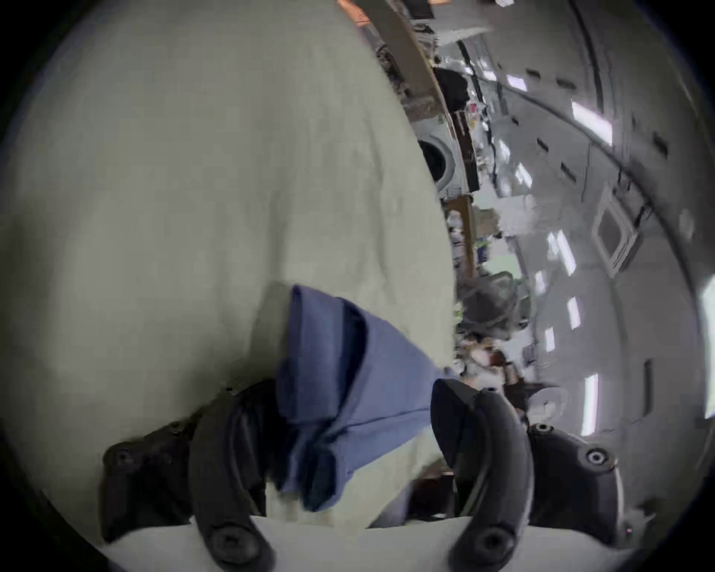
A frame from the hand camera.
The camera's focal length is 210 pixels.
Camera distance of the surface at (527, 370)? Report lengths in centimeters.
492.9
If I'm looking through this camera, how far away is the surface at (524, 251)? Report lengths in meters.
5.977
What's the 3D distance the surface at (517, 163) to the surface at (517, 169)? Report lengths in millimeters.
257
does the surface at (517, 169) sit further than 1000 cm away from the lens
Nope.
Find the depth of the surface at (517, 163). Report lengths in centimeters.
531.5
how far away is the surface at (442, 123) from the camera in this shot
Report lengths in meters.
0.869
